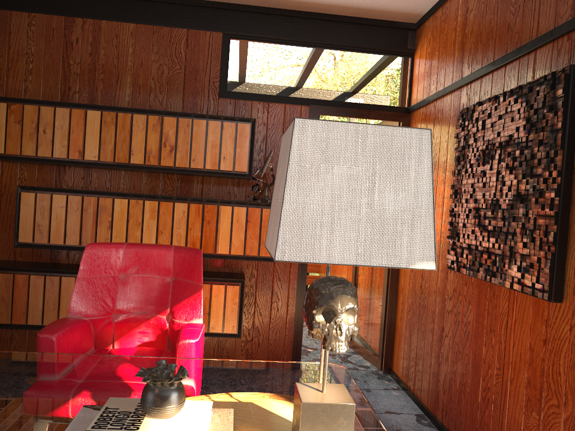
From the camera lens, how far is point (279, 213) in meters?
0.98

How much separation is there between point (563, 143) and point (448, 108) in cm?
123

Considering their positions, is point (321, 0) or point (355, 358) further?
point (355, 358)

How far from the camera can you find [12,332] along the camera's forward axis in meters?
3.41

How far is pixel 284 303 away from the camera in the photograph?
360 centimetres

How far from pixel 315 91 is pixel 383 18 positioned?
71 cm

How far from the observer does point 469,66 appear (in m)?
2.74

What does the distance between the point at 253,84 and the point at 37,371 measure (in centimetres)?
253

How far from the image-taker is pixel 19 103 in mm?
3100

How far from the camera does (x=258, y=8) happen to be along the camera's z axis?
3496 mm

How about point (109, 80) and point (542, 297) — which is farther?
point (109, 80)

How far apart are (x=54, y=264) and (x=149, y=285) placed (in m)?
1.28

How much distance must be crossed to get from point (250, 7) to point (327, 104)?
87 centimetres

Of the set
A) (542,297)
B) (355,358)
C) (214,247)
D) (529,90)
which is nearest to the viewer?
(542,297)

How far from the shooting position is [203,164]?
321cm

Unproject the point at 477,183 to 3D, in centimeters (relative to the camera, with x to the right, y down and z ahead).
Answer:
(92, -15, 241)

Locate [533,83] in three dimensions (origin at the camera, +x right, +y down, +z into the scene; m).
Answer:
(0.99, -0.53, 2.01)

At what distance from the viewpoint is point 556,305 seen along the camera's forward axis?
6.16 ft

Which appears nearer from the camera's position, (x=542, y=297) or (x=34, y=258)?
(x=542, y=297)

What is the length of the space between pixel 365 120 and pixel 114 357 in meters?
10.7

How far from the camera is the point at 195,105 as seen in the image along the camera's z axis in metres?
3.49

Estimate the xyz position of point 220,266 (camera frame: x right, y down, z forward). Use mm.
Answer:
(-478, 362, 3544)

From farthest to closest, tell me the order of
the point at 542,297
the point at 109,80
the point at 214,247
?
the point at 109,80 > the point at 214,247 > the point at 542,297
